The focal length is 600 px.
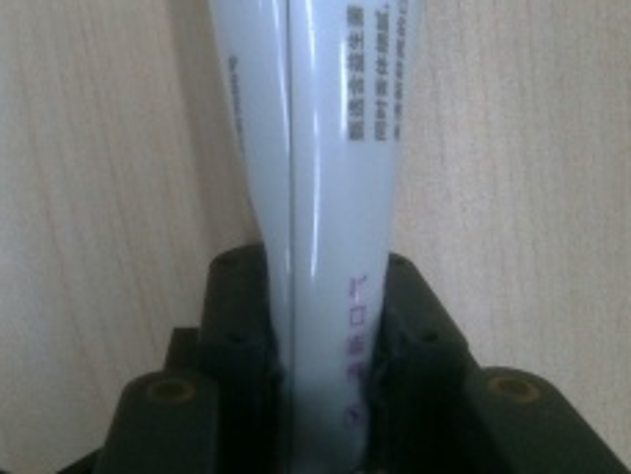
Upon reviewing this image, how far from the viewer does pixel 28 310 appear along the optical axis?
0.343ft

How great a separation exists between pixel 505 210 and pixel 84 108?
0.077 meters

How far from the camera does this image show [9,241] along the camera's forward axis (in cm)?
10.1

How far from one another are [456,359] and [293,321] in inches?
0.82

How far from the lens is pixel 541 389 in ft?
0.241

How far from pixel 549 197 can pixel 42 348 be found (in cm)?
9.8

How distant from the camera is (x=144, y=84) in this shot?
0.321ft

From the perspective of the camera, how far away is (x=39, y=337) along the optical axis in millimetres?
106

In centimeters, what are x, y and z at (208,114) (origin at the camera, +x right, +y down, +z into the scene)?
(-1.8, -2.1, 10.1)

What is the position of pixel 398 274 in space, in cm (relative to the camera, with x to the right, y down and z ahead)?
(1.4, 0.7, 10.8)

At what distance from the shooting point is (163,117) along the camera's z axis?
10.0cm

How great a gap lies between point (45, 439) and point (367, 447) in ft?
0.220

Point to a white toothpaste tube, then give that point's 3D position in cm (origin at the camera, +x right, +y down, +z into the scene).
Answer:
[323,103], at (0.1, -1.6, 7.1)

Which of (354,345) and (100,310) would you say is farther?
(100,310)

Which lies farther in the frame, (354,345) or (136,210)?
(136,210)

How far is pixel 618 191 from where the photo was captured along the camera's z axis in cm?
11.6

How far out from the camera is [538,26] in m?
0.106
